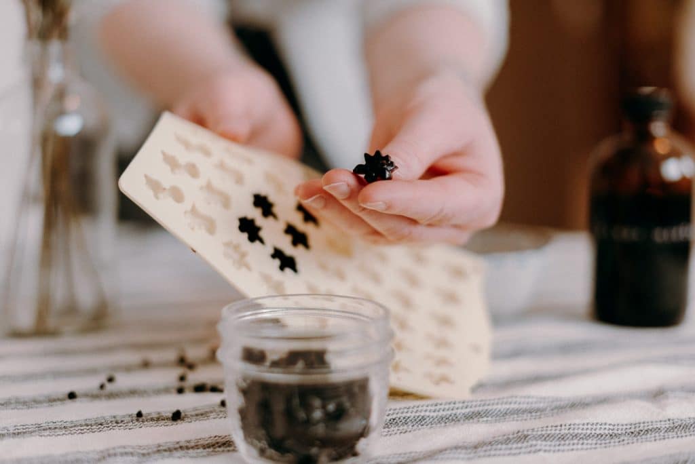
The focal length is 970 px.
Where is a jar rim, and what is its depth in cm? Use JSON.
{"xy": [282, 334], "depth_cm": 39.0}
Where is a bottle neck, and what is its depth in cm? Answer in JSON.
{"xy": [647, 129], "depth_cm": 59.7}
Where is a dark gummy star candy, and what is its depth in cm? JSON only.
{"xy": [376, 167], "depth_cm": 42.2}
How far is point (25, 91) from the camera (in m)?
0.568
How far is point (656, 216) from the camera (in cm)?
58.1
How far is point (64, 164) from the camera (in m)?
0.564
